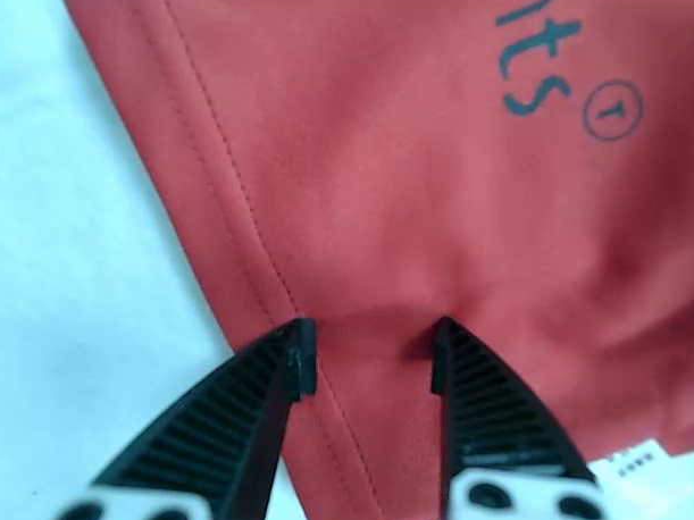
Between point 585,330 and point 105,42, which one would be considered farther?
point 585,330

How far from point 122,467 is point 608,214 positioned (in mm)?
115

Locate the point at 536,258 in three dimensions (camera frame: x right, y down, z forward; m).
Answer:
(0.046, 0.000, 0.125)

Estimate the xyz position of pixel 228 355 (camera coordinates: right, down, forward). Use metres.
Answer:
(-0.030, 0.024, 0.130)

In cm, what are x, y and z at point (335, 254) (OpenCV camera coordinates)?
(-0.3, -0.1, 11.9)

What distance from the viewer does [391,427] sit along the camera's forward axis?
0.134 m

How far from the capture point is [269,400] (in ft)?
0.331

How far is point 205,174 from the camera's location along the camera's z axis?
0.376ft

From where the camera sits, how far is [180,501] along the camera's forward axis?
7.3 cm

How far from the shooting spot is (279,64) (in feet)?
0.361

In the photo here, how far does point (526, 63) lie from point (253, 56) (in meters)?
0.059

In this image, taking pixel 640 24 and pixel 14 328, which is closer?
pixel 640 24

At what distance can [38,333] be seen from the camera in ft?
0.434

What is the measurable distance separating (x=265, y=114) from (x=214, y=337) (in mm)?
56

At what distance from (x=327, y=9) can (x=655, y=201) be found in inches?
3.36

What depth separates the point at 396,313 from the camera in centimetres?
12.6

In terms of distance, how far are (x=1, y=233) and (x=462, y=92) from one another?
0.379ft

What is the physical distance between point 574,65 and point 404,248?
0.054 m

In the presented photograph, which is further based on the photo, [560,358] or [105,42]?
[560,358]

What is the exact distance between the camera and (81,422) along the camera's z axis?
13.8cm

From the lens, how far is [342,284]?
122mm
